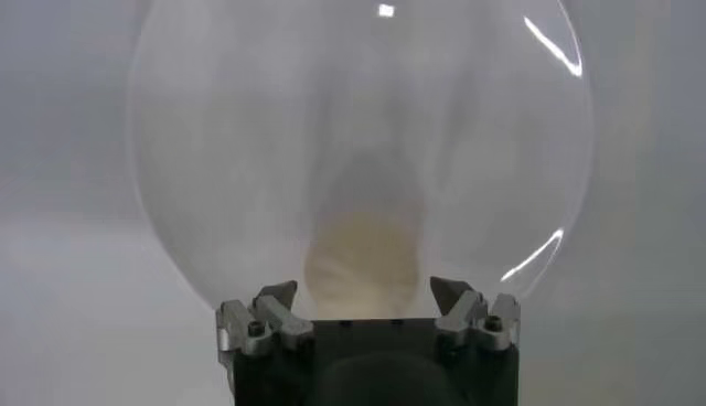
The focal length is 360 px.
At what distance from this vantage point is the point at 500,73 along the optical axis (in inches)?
10.74

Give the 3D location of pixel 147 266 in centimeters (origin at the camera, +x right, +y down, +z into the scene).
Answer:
(-14.5, 4.0, 25.2)

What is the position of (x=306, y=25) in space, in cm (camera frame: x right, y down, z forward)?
(-3.4, -12.6, 24.9)

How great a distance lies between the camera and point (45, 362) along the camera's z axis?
0.810 feet

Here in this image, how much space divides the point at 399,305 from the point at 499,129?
0.15m

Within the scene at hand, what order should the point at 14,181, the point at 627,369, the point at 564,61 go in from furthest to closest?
the point at 627,369, the point at 564,61, the point at 14,181

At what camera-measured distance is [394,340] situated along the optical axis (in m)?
0.15

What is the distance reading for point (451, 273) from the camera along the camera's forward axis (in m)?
0.28

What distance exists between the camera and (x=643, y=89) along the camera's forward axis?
0.30 meters

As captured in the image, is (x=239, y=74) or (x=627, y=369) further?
(x=627, y=369)

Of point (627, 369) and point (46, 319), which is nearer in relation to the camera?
point (46, 319)

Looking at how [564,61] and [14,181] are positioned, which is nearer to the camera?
[14,181]

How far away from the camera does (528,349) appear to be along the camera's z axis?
1.006 ft

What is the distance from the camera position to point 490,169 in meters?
0.28

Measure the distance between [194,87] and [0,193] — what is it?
14.3 centimetres

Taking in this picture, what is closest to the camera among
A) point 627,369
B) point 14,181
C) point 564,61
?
point 14,181

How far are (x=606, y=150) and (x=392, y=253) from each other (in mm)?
200

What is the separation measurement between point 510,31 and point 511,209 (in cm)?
13.2

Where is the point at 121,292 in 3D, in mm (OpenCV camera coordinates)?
(-162, 58, 251)

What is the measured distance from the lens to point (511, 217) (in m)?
0.29

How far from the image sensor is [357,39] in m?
0.26

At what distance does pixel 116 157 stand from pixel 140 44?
7.6 cm

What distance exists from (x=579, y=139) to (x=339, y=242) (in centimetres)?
20.0
